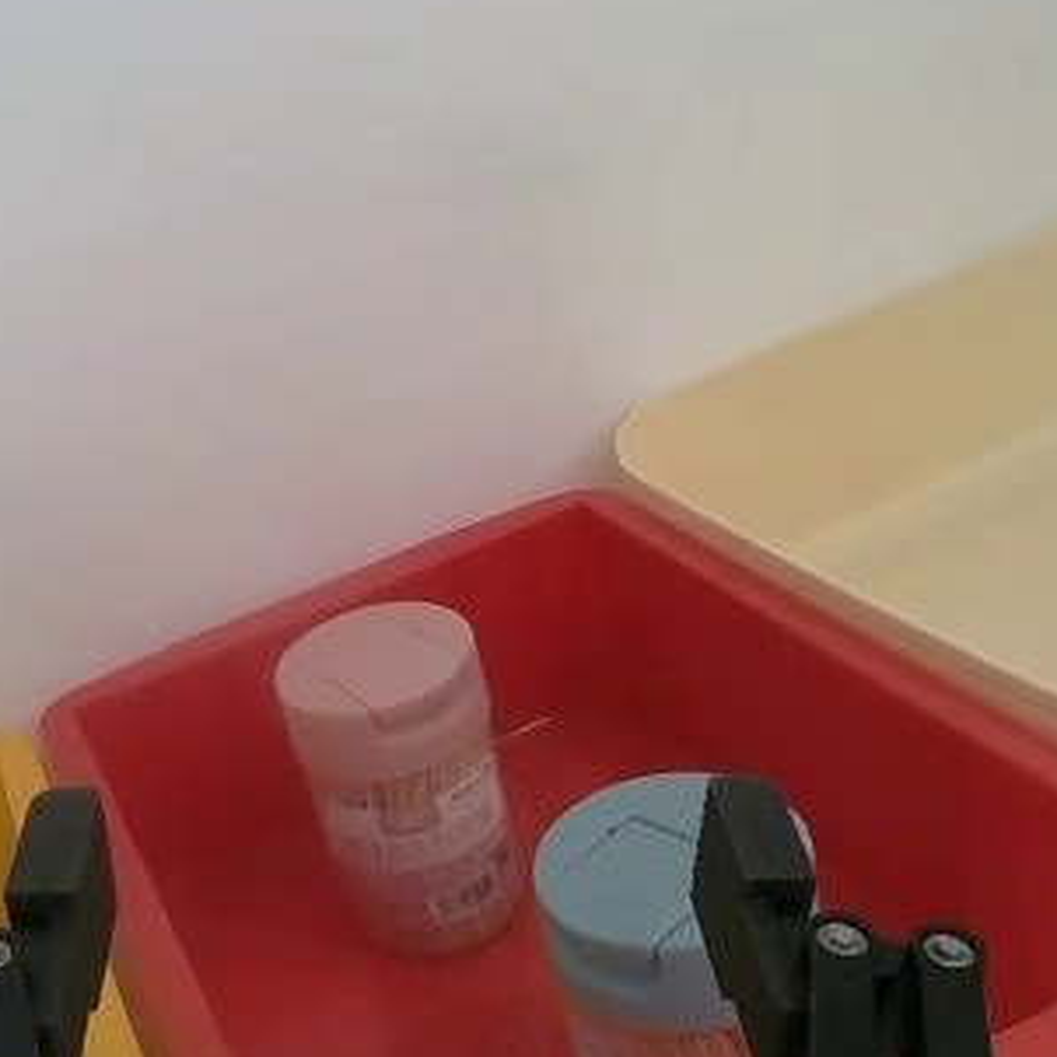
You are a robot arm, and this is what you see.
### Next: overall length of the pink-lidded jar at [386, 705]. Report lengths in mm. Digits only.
91

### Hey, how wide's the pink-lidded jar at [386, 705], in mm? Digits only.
46

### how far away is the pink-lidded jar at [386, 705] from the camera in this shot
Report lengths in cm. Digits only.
32.7

